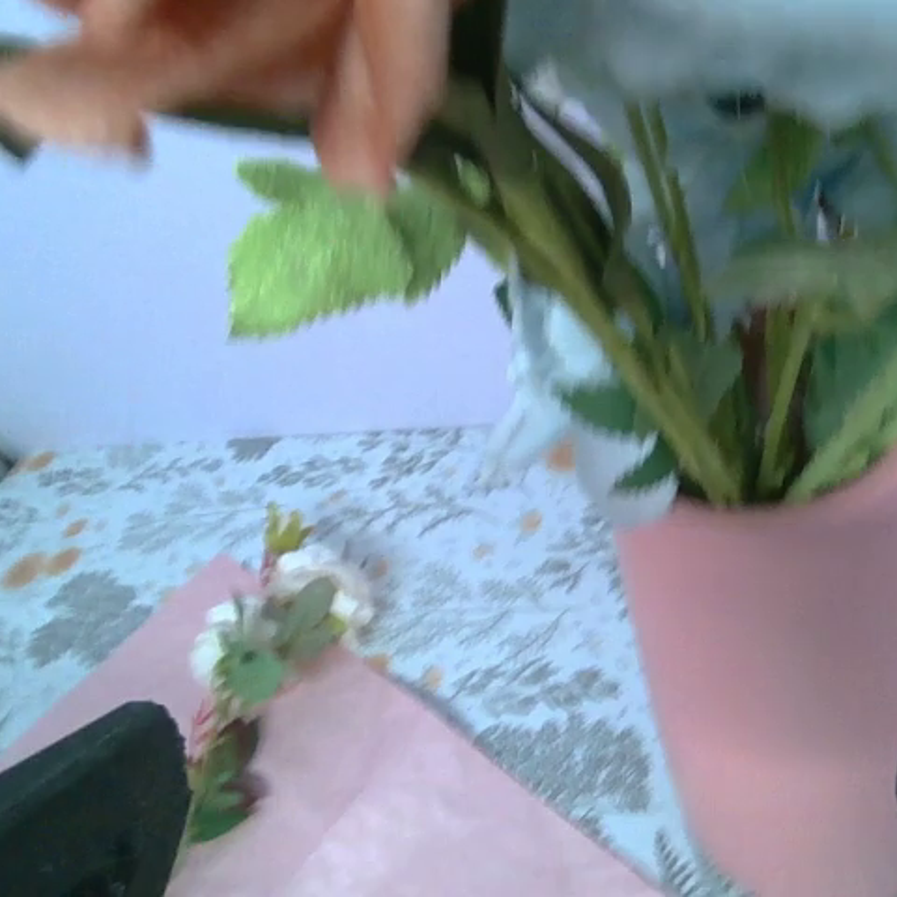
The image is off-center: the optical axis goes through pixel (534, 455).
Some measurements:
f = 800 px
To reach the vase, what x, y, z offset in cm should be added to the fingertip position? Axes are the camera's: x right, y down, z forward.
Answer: (6.1, 0.1, 10.4)
